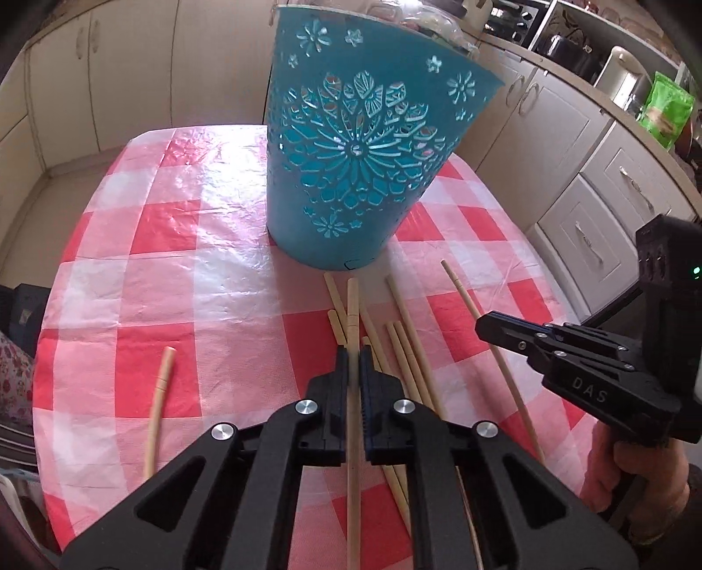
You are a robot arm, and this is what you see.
1. quick q: the surface at (230, 232) under 80 millimetres from the cam? (yes/no)
No
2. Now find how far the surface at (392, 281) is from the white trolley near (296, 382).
White trolley not found
3. From the camera's point of view, is the surface at (249, 107) or the surface at (253, 241) farther away?
The surface at (249, 107)
